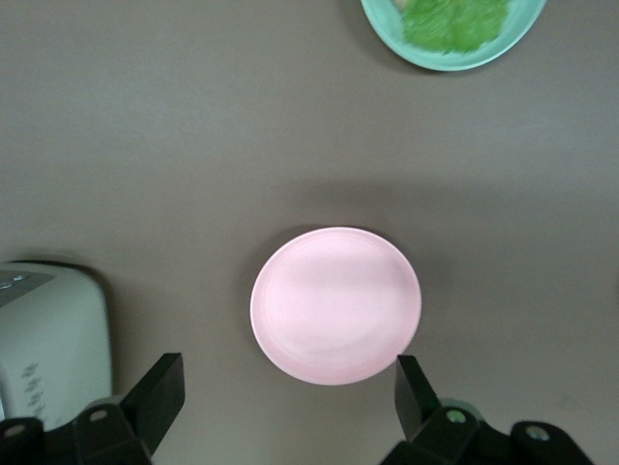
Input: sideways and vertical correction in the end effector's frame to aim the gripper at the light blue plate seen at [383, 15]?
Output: right: 8.2 centimeters and up: 26.7 centimeters
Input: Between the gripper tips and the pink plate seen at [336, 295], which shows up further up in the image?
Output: the pink plate seen at [336, 295]
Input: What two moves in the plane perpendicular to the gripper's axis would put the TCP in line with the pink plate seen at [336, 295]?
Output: right: 3.8 centimeters and down: 3.5 centimeters
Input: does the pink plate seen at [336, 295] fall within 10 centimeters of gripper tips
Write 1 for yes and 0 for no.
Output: 0
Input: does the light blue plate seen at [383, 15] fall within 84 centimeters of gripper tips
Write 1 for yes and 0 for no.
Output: 1
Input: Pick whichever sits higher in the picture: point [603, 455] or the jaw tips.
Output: the jaw tips
